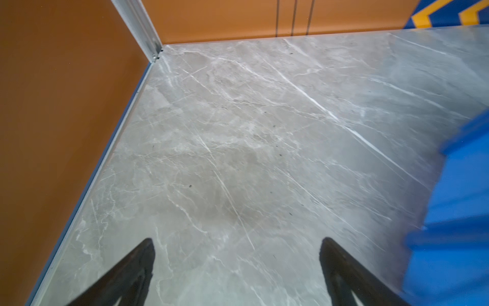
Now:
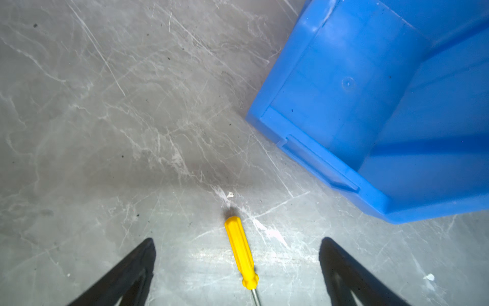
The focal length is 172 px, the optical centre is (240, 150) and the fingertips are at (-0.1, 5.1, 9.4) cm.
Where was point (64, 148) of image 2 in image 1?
[200, 303]
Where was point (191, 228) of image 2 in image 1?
out of view
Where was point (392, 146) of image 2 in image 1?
out of view
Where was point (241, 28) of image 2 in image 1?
[353, 186]
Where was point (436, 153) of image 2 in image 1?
out of view
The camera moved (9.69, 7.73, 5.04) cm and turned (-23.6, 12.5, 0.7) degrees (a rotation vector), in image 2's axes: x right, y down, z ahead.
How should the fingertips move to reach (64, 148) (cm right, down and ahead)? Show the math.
In image 1: (200, 303)
Lens distortion: small
With the camera's turn undone = (200, 303) rotated by (23.6, -12.5, -0.7) degrees = (173, 212)
Disparity in x = 173 − 64 = 109 px
Pixels from centre = 173 − 240 = -67 px
Depth = (focal length × move right − pixels from centre × move ahead) ÷ disparity = (172 × 9.69 − (-67) × 5.04) ÷ 109 = (1666.68 − (-337.68)) ÷ 109 = 2004.36 ÷ 109 = 18.4 cm
Right of the camera = (x − centre x) × depth ÷ focal length = (64 − 240) × 18.4 ÷ 172 = -18.8 cm
Down from the camera = (y − centre y) × depth ÷ focal length = (148 − 150) × 18.4 ÷ 172 = -0.2 cm
Offset = (right, down, depth) − fingertips = (-18.8, -0.2, 18.4) − (-0.1, 5.1, 9.4) = (-18.7, -5.3, 9.0) cm
Between the fingers? no
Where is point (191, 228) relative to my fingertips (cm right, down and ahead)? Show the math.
In image 1: out of view, so can't triangulate
Depth ≈ 18.9 cm
Right of the camera ≈ -5.4 cm
Down from the camera ≈ 8.1 cm
Offset = (right, down, depth) − fingertips = (-5.4, 8.1, 18.9) − (-0.1, 5.1, 9.4) = (-5.3, 3.0, 9.5) cm
Between the fingers? no
